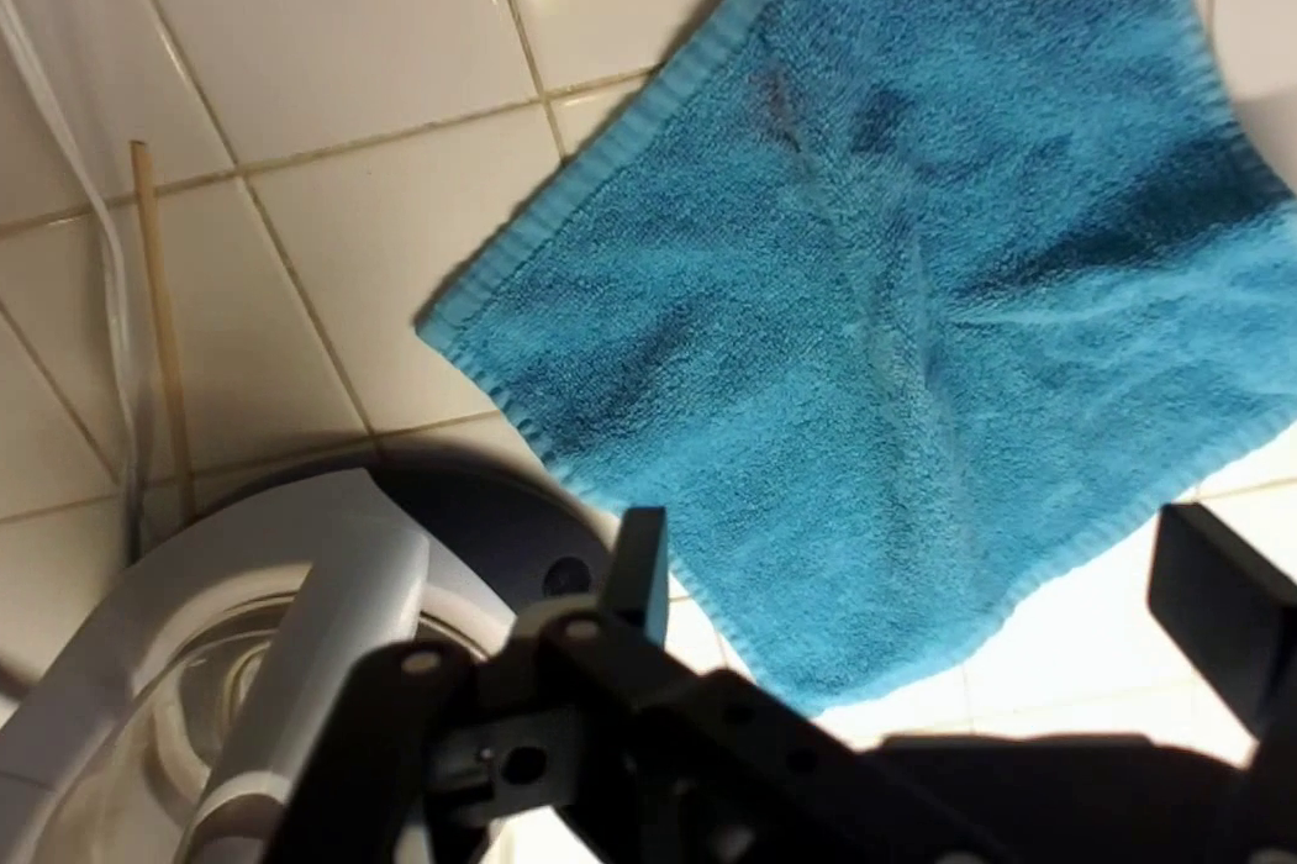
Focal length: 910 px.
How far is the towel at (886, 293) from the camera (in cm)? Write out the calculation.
Real size ≈ 28.2 cm
Opposite edges: (593, 503), (1211, 63)
Apparent size = sqrt((1211 - 593)^2 + (503 - 63)^2) = 759 px
Depth = focal length * real size / apparent size = 910 * 28.2 / 759 = 33.8 cm
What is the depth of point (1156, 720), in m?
0.46
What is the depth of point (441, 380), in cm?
36.4
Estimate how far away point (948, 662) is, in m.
0.42
